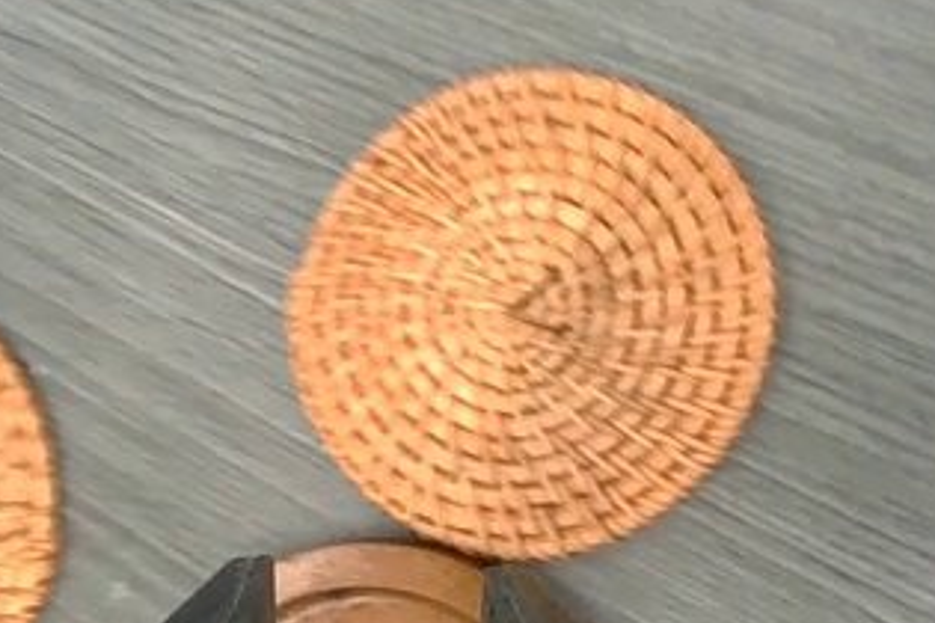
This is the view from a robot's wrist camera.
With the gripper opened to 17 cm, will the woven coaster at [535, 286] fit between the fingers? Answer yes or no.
Yes

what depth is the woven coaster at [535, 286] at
About 9.1 in

